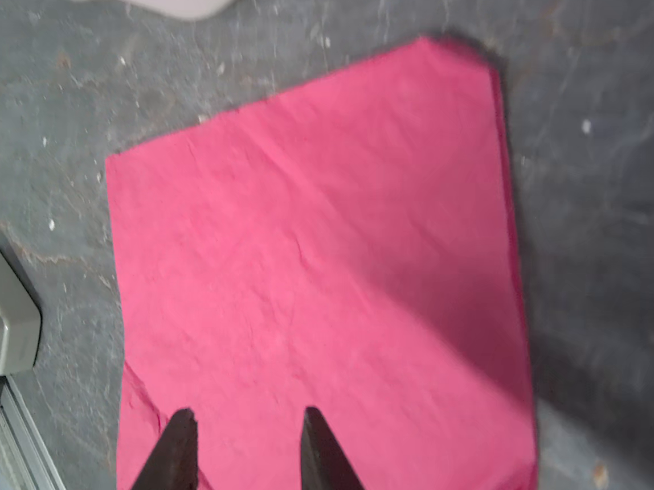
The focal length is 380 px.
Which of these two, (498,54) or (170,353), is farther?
(170,353)

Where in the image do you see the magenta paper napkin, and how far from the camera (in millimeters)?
(315, 257), 152 millimeters

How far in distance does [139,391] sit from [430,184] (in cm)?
19.0

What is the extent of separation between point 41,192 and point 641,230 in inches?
12.83

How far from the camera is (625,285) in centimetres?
11.7

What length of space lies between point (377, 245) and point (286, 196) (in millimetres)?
40

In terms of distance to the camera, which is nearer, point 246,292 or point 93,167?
point 246,292

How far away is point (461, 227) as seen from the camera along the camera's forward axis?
0.13 m

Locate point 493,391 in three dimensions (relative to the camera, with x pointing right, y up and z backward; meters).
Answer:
(0.046, -0.040, -0.129)

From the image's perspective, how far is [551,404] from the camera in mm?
126

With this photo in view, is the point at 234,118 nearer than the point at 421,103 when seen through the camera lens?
No

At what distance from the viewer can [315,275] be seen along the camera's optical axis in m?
0.15

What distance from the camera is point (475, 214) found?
0.13 metres

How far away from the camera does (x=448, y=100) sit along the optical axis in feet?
0.41

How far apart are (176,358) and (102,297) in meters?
0.08

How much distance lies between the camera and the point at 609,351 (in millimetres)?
120

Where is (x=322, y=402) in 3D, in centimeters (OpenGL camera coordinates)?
(-0.4, -5.7, -15.5)

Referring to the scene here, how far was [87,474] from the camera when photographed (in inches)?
9.67
